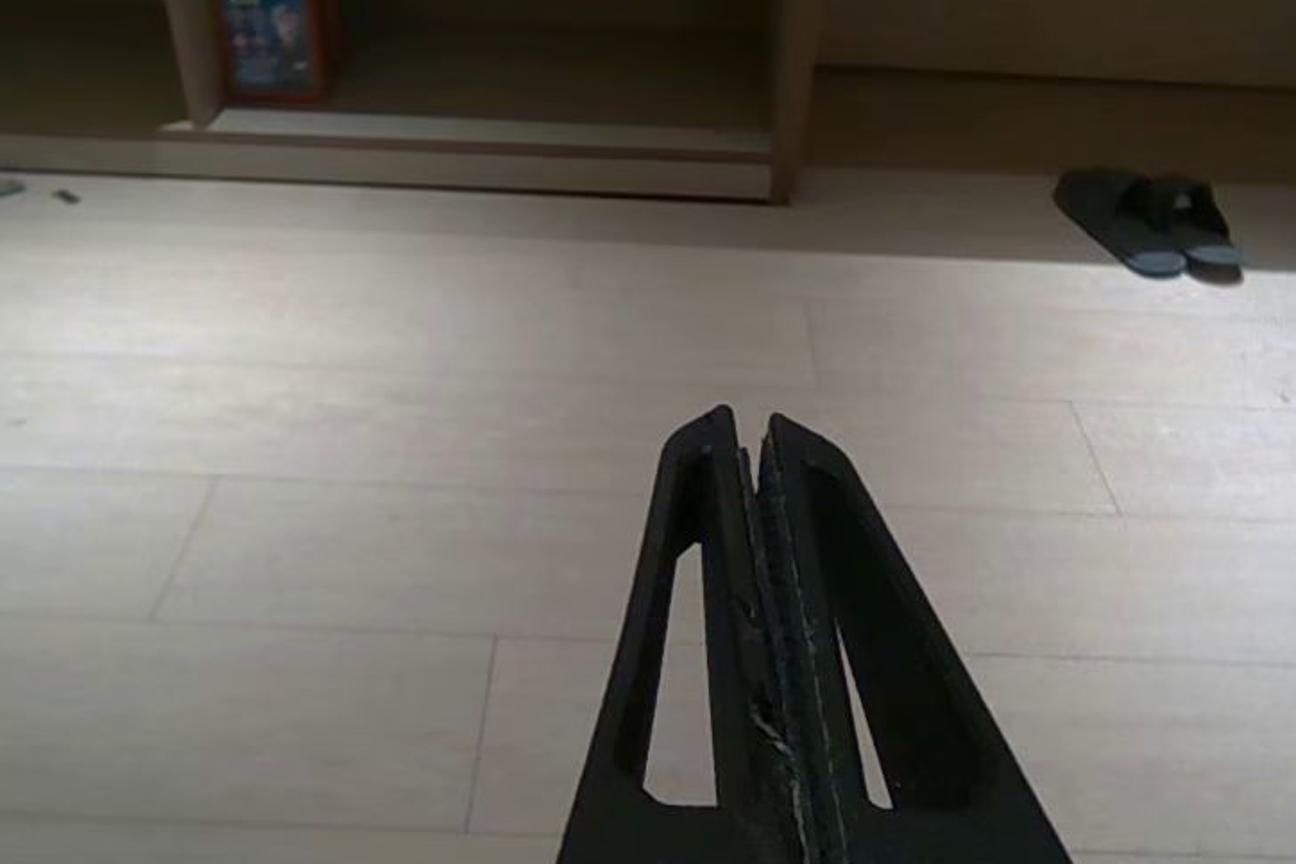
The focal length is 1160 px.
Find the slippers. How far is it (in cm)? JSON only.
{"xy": [1151, 219], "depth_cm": 160.5}
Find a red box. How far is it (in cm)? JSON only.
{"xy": [271, 16], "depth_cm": 157.6}
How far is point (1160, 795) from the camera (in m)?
0.902
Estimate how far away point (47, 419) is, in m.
1.189
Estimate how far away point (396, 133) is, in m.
1.583
